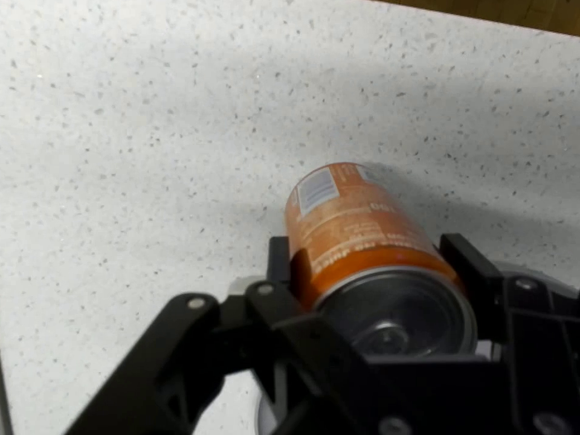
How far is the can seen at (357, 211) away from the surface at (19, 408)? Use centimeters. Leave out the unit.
31.7
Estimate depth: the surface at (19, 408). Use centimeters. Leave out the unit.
32.8
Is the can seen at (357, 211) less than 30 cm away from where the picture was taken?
Yes
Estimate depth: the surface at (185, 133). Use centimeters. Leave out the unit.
23.4
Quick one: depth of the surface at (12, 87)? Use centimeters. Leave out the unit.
22.2
